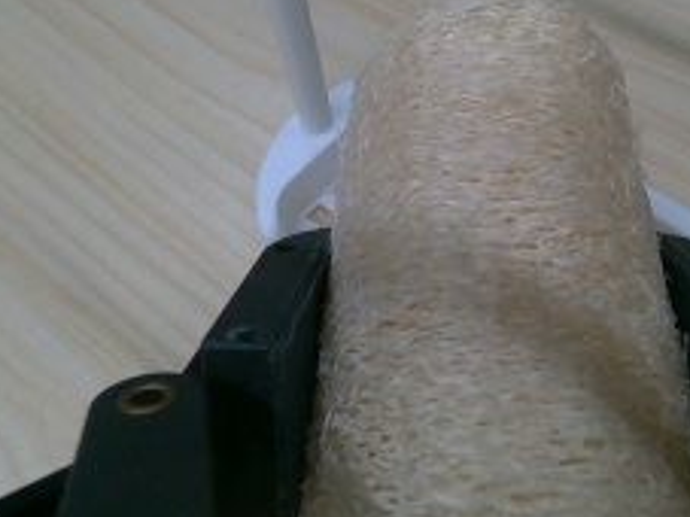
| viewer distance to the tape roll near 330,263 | not in this picture |
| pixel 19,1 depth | 21.6 centimeters |
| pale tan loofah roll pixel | 487,308 |
